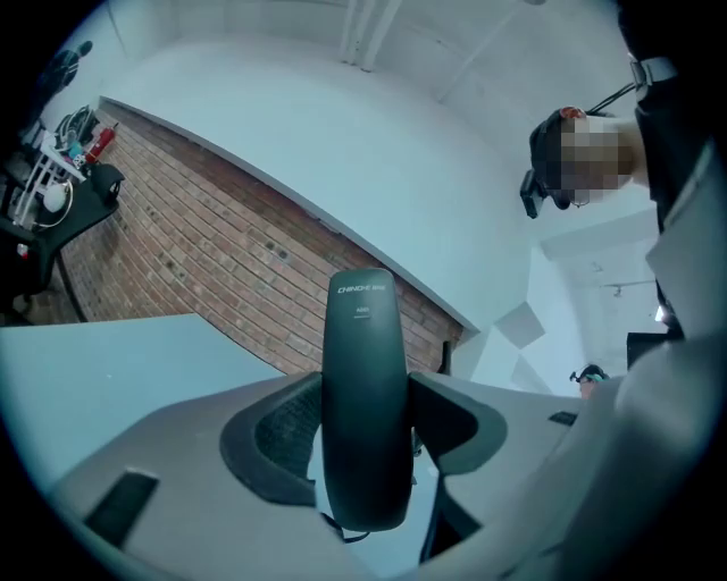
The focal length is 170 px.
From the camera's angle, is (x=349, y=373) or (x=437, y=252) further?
(x=437, y=252)

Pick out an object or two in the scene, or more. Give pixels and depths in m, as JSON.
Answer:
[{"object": "handset", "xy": [364, 376], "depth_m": 0.080}]

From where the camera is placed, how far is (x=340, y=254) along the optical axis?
79.4 centimetres

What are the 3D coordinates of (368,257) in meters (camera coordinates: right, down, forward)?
(0.026, -0.152, 0.835)

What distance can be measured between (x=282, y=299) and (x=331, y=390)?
707 mm

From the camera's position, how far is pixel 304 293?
28.94 inches

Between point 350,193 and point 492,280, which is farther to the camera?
point 492,280

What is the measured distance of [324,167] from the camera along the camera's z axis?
66.2 cm

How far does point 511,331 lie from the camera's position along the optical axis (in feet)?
2.84

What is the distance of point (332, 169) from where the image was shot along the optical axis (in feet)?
2.20

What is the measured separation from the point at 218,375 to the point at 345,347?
0.56 meters

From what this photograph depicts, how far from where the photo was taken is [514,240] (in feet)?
3.23

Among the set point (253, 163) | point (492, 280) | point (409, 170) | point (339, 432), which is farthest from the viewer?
point (492, 280)

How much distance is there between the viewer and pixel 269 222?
711 millimetres

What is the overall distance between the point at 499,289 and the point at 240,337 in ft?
4.67

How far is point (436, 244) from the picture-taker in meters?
0.79

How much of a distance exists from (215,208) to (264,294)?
507mm

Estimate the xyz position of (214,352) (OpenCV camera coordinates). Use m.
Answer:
(-0.511, 0.222, 0.460)
